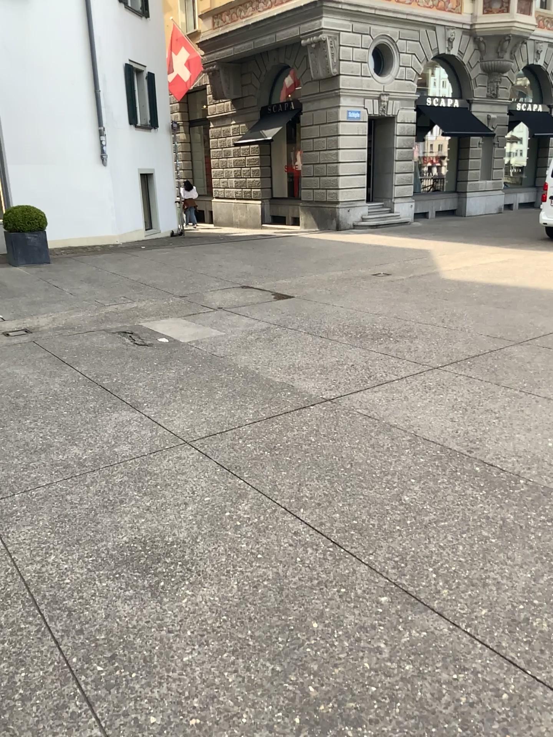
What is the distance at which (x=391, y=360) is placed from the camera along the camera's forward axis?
4918 millimetres

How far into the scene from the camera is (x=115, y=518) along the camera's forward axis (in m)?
2.79

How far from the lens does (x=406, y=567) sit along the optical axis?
7.82ft

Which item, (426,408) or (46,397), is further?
(46,397)

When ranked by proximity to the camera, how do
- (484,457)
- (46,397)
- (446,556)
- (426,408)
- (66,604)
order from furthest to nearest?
(46,397) > (426,408) > (484,457) > (446,556) > (66,604)

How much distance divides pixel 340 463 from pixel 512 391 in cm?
161

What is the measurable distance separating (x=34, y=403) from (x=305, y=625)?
287 cm

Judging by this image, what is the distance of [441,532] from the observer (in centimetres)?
260

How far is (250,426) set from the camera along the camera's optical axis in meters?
3.78

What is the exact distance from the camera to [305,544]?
2.56 metres

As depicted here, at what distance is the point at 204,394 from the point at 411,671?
2694 mm

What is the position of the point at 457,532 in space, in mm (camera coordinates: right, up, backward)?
(771, -728, -2588)

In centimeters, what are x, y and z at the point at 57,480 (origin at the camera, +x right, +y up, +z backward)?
(-112, -62, -316)

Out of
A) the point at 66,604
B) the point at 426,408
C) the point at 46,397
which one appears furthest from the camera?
the point at 46,397

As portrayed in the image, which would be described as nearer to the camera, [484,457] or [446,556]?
[446,556]

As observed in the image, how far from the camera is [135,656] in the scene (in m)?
1.98

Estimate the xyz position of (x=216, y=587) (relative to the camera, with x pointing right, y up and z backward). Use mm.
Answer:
(-222, -852, -2299)

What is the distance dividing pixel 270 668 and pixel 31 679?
29.3 inches

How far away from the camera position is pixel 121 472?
3.23 metres

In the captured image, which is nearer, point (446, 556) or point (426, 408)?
point (446, 556)

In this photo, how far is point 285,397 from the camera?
4223 mm

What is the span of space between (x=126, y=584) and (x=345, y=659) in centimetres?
88

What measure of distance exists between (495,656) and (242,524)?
117cm
